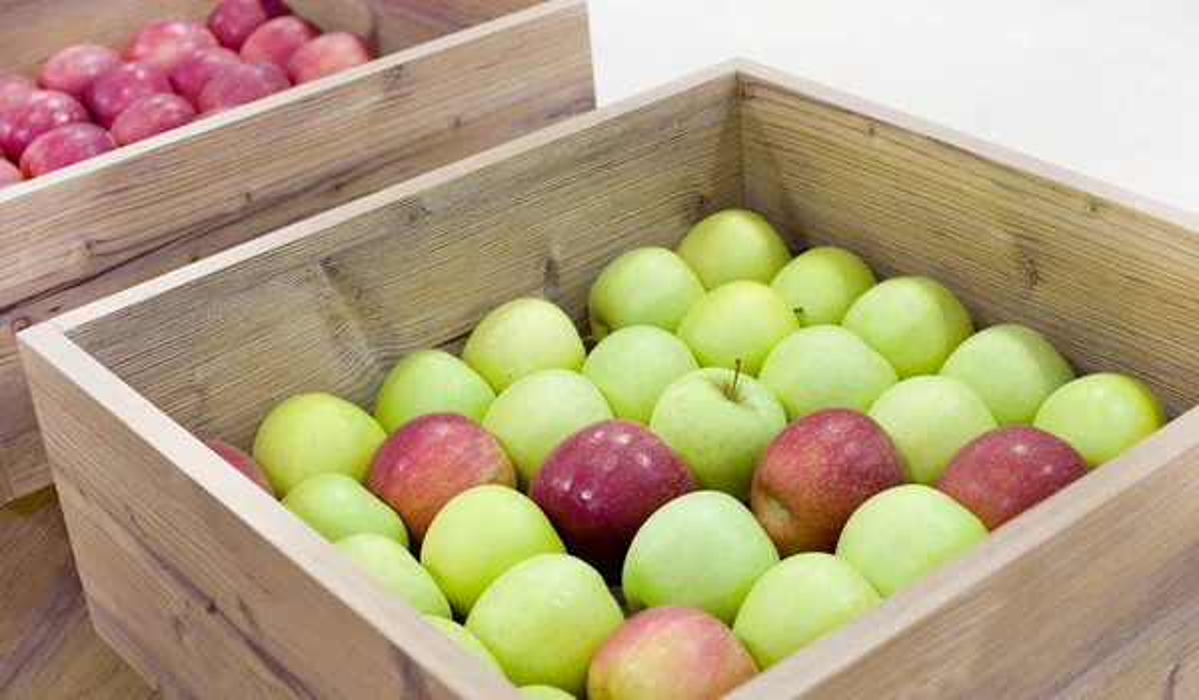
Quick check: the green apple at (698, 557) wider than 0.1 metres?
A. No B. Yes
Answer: A
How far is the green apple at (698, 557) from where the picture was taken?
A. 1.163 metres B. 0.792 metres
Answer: A
